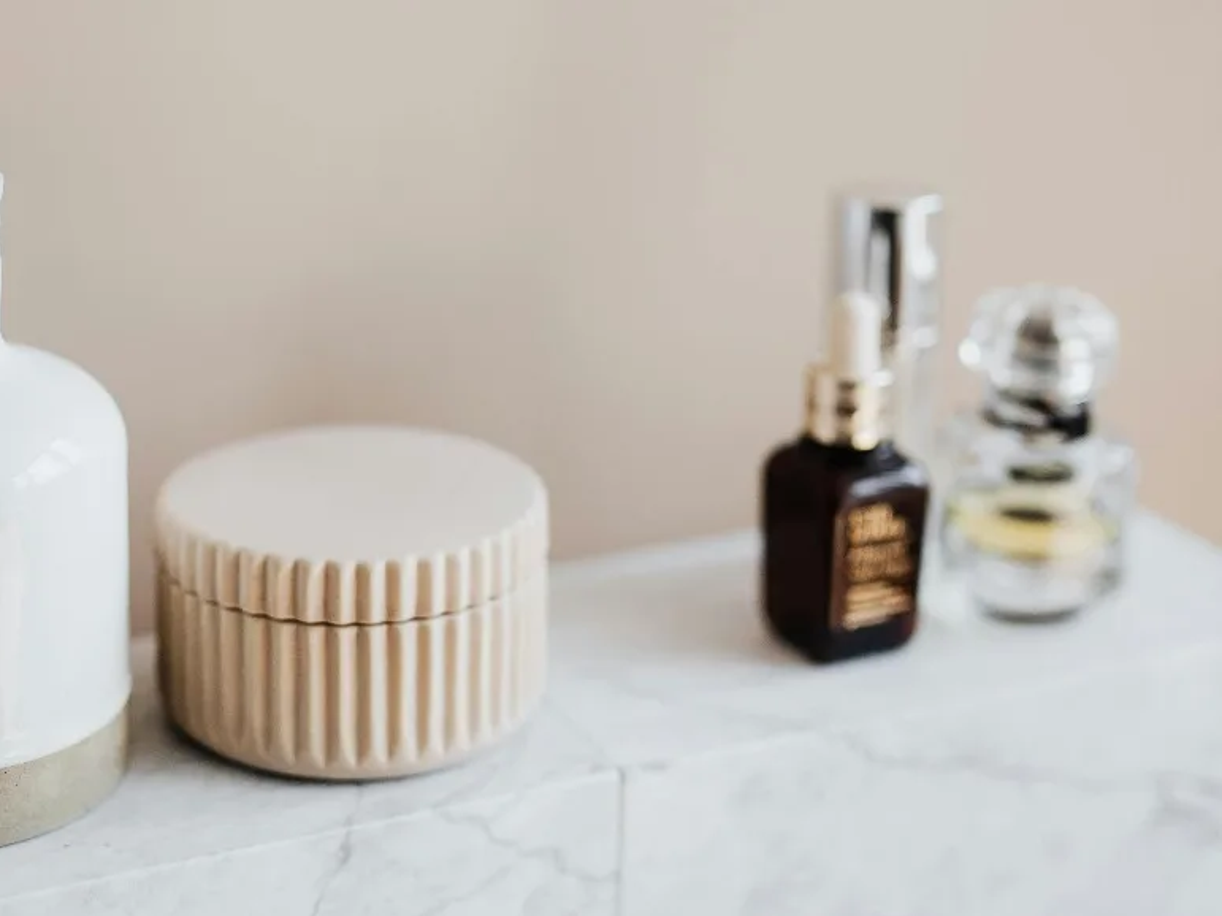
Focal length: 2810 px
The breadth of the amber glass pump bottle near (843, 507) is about 4.7 cm.
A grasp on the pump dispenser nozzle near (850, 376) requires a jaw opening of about 2.4 cm.
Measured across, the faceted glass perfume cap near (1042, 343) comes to 4.4 cm.
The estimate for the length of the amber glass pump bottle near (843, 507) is 10.6 cm.
